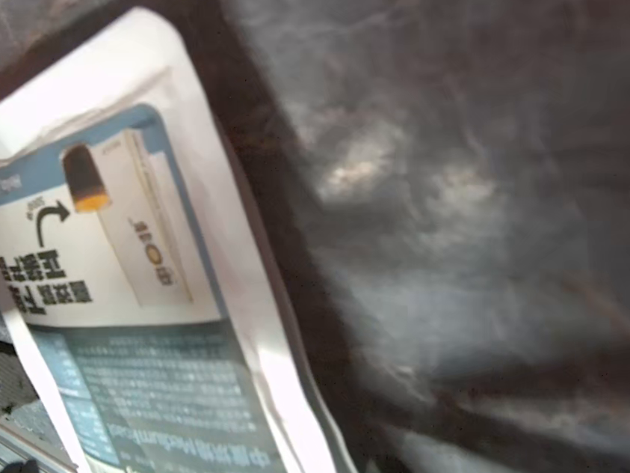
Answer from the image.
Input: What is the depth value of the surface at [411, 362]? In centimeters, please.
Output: Depth: 10.4 cm.
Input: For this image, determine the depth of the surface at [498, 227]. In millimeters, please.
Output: About 83 mm from the camera.
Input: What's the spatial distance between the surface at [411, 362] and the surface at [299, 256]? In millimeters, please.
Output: About 28 mm.
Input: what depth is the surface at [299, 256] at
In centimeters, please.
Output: That's 10.2 cm.
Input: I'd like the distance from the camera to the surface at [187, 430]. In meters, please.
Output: 0.111 m from the camera.
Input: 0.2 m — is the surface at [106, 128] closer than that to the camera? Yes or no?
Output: Yes.
